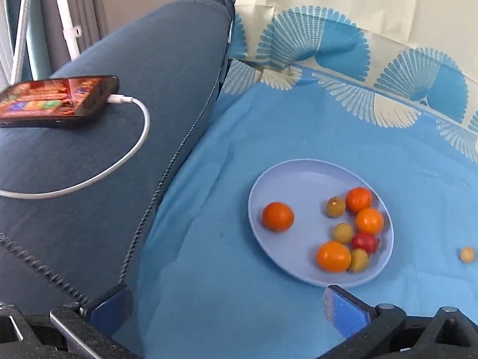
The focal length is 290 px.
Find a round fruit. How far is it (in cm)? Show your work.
Pixel: (333, 256)
Opposite edges: (327, 271), (339, 242)
Span in the image = sqrt((339 - 327)^2 + (271 - 242)^2) = 31 px
Actual span ≈ 3.5 cm
Distance from the camera = focal length * actual span / span in the image = 290 * 3.5 / 31 = 32.7 cm
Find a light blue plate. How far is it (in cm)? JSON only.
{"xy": [304, 185], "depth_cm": 39.0}
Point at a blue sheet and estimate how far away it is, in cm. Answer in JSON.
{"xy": [215, 304], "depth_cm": 29.4}
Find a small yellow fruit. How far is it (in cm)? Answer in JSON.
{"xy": [341, 231], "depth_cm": 34.1}
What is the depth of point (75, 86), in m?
0.240
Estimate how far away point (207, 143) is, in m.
0.415
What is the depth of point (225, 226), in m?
0.352
